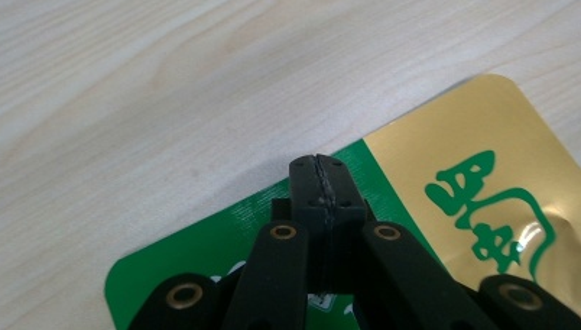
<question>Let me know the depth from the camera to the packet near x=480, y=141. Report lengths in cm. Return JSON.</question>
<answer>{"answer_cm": 11.7}</answer>
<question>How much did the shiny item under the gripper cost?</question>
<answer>Can't tell from the photo.</answer>
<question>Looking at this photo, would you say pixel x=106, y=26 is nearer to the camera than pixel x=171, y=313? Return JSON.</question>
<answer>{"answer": false}</answer>
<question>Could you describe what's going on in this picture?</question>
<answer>A black gripper with closed fingers reaches in from the bottom edge, over a shiny flat item with rounded corners. The item rests at an angle on a pale surface that looks like wood.</answer>
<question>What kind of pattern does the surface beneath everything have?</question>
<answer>It has a light, streaky wood-grain pattern.</answer>
